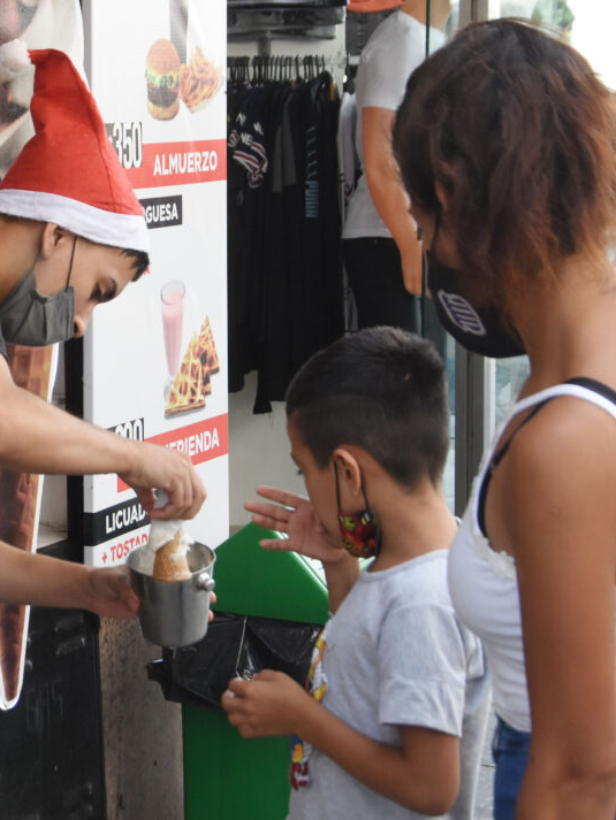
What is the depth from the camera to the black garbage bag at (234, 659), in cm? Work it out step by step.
Edge pixels: (148, 666), (305, 683)
Physical size across the view ≈ 34.0 cm
Apparent size = √((305 − 148)² + (683 − 666)²) = 158 px
Focal length ≈ 1370 px
Distance = focal length × physical size ÷ apparent size = 1370 × 34.0 ÷ 158 = 294.8 cm
